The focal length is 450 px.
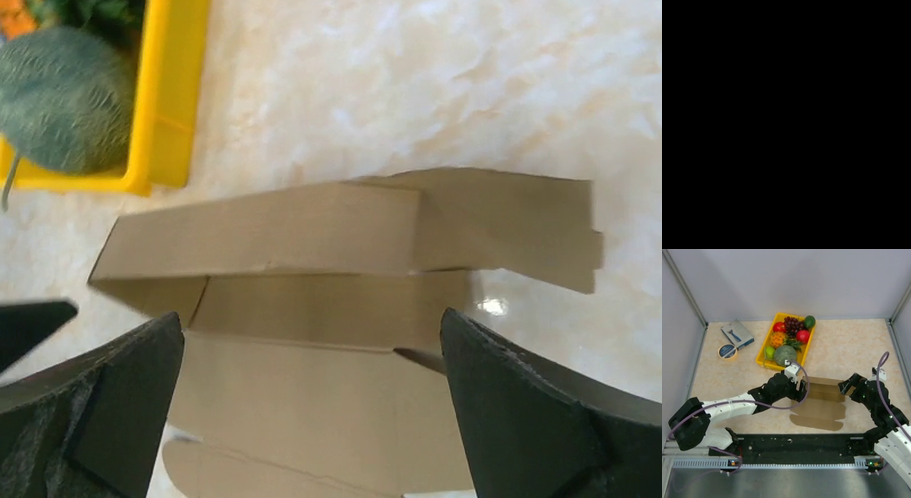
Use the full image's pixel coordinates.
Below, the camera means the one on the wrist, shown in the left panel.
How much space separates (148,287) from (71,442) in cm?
23.9

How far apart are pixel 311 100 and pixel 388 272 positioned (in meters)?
0.191

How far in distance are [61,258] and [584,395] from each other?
0.537 metres

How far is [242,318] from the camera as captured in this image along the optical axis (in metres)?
0.344

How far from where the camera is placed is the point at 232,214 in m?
0.230

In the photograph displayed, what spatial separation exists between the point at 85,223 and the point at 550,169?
44.6cm

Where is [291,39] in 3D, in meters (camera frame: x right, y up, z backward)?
(-0.031, 0.161, -0.341)

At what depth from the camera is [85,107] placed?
336 millimetres

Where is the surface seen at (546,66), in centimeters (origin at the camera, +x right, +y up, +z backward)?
(11.8, 10.0, -24.6)

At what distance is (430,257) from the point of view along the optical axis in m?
0.246

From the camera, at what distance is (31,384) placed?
0.274 feet

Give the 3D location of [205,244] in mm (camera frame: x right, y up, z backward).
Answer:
(-66, 2, -231)

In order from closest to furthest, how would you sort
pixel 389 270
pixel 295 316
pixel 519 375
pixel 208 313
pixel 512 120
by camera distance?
pixel 519 375
pixel 389 270
pixel 512 120
pixel 295 316
pixel 208 313

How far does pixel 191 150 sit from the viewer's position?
390mm

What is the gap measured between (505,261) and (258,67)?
24.7 centimetres

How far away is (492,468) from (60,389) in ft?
0.323

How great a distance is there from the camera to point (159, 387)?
12.6 centimetres

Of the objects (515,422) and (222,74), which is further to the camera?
(222,74)

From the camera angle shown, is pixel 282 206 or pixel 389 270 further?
pixel 282 206

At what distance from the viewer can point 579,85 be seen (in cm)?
23.6

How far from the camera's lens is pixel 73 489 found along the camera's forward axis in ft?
0.266

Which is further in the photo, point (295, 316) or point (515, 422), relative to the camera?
point (295, 316)

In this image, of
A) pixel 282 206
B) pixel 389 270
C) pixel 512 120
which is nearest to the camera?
pixel 389 270
